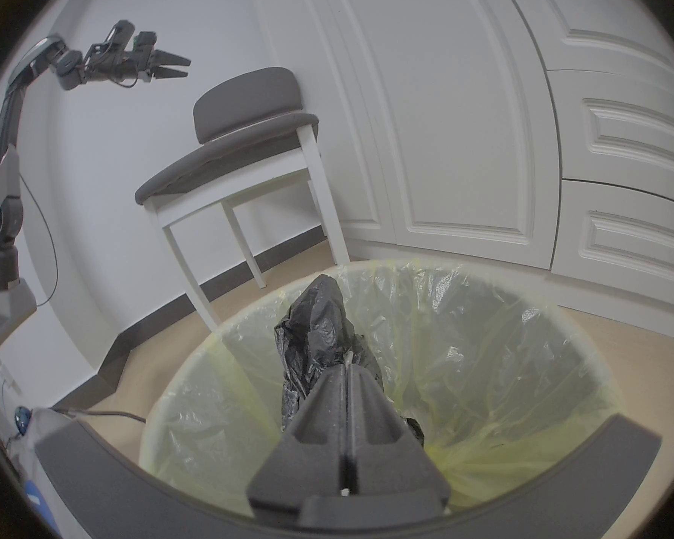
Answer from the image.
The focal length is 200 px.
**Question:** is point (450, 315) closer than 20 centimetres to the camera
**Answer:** yep

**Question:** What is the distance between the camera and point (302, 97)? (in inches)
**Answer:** 20.9 inches

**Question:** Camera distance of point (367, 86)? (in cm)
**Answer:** 36.7 centimetres

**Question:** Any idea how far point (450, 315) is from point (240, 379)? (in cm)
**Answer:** 15.7 centimetres

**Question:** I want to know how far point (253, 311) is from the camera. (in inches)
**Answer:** 5.9 inches

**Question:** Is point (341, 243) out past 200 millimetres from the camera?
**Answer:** yep

